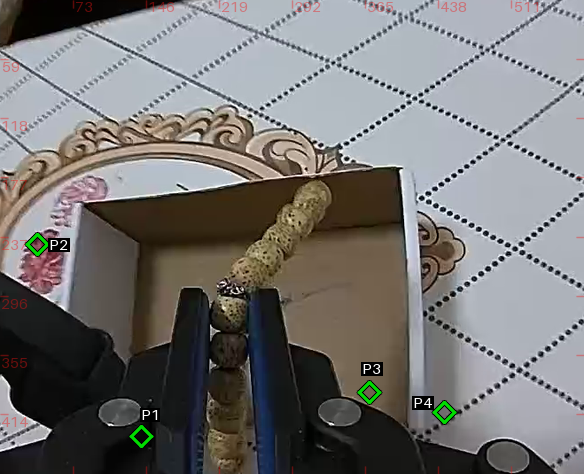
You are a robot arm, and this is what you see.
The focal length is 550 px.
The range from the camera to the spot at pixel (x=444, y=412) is 0.275 metres.
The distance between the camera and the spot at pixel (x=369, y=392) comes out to 0.285 metres.
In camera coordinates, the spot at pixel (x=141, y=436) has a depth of 0.076 metres.
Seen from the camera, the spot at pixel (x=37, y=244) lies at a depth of 0.370 metres.
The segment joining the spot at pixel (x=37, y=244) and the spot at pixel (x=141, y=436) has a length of 0.337 metres.
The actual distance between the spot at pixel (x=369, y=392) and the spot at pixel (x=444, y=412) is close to 0.042 metres.
